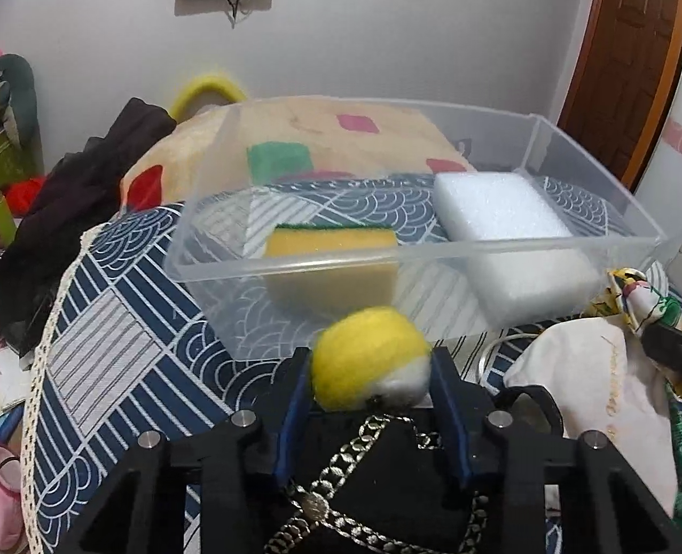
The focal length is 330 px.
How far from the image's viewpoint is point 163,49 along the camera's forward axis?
0.99 metres

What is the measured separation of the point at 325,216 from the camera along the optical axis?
0.753 feet

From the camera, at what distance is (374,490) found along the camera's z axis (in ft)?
0.26

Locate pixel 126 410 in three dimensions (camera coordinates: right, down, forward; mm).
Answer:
(-112, 67, 132)

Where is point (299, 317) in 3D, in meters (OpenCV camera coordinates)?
(-0.016, 0.016, 0.129)

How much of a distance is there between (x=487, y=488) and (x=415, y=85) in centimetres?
175.8

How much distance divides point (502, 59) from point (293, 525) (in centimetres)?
207.9

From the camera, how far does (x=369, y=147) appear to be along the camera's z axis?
23.7cm

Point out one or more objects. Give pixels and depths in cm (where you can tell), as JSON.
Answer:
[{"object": "patterned pillow", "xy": [320, 137], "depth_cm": 22.8}, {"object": "white foam block", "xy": [511, 228], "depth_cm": 18.1}, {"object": "white cloth", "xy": [580, 373], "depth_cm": 11.0}, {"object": "chain strap", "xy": [379, 537]}, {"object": "clear plastic bin", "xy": [320, 264]}]

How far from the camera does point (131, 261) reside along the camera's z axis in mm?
196

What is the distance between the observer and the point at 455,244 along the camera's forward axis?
4.34 inches

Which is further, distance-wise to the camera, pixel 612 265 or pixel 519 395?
pixel 612 265

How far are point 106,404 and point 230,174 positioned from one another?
151 mm

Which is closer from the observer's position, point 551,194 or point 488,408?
point 488,408

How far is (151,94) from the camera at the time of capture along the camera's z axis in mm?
1106

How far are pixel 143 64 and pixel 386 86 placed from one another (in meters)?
1.16

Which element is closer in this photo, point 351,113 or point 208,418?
point 208,418

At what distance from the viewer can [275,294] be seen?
11.5cm
